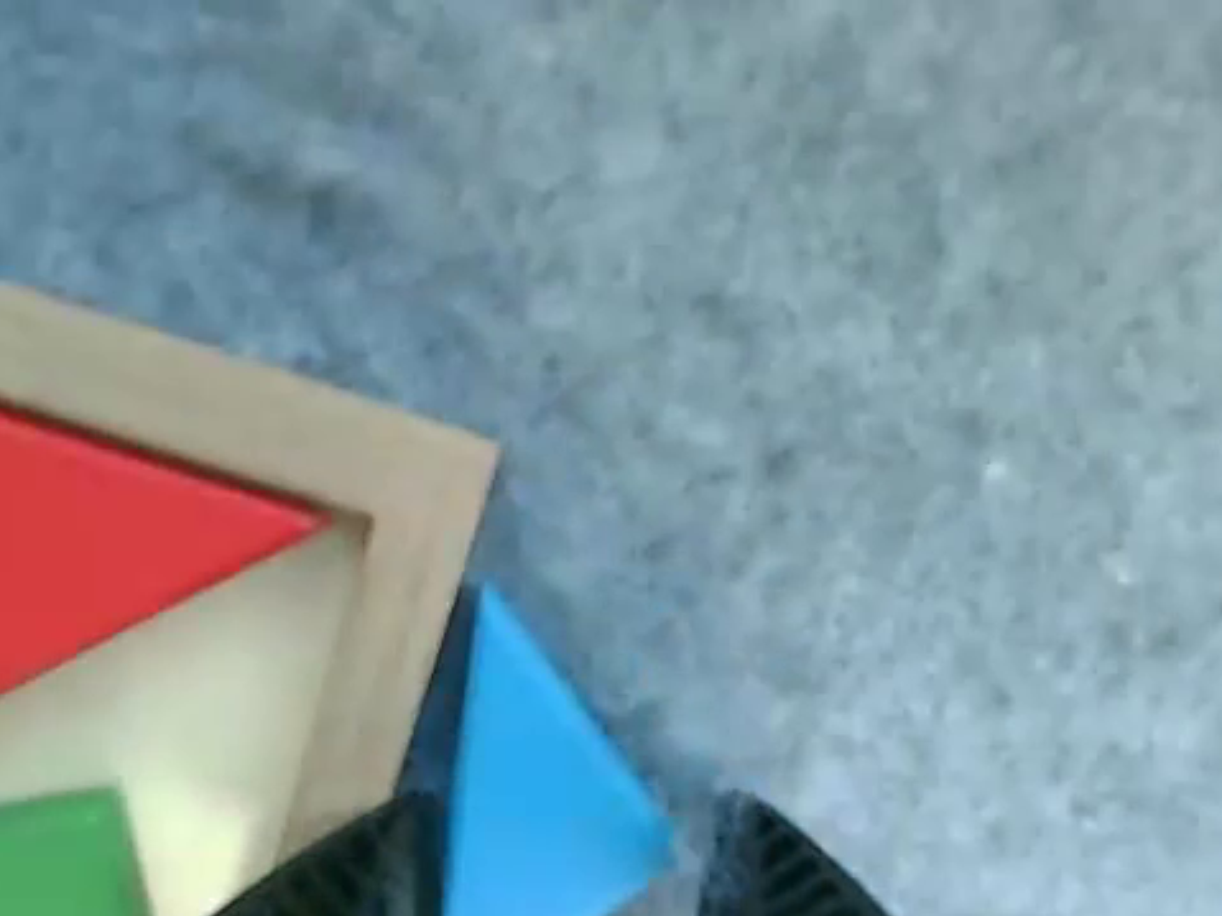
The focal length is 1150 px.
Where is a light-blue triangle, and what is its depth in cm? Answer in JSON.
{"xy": [562, 835], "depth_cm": 12.0}
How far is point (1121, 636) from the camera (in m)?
0.128
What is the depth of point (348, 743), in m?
0.119
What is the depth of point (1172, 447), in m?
0.125
